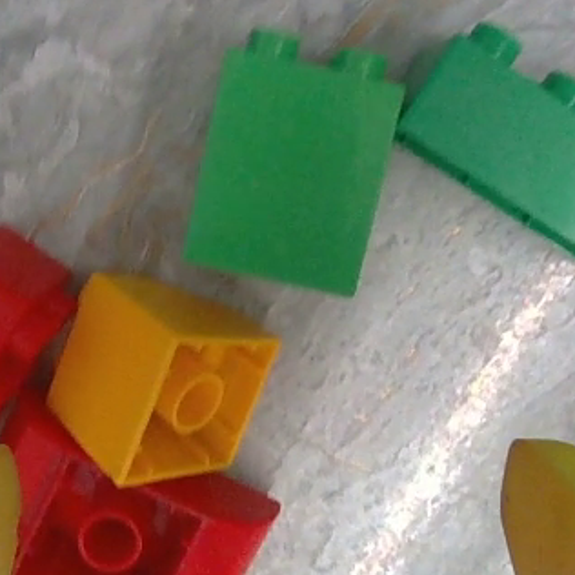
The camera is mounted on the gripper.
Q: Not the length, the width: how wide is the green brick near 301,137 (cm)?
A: 3.1 cm
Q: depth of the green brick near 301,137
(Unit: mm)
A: 122 mm
